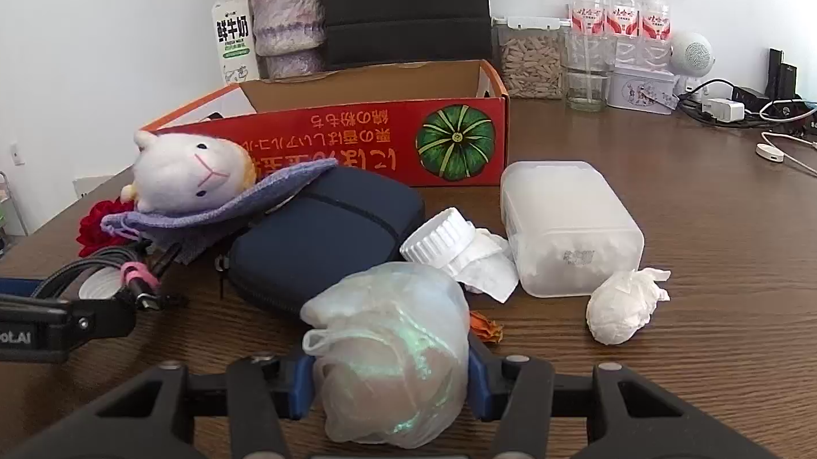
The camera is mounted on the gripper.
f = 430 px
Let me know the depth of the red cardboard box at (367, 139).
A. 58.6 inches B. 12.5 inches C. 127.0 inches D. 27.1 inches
B
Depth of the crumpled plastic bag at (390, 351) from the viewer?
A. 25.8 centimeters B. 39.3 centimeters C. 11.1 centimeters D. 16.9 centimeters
C
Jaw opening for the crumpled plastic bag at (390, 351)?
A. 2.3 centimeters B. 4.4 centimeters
B
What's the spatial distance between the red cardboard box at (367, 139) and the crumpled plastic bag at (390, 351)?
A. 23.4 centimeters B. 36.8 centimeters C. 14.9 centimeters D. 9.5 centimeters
A
